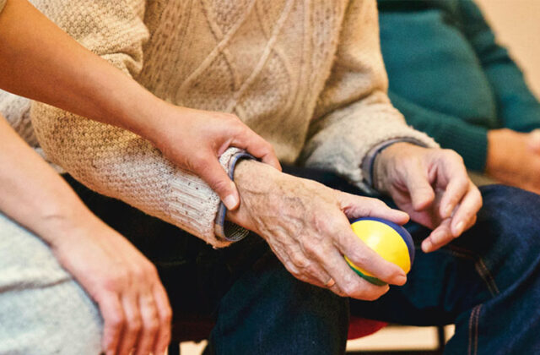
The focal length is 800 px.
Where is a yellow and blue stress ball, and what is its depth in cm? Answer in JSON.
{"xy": [384, 244], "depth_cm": 68.4}
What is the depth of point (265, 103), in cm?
90.5
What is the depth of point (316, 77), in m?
0.926
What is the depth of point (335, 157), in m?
0.945
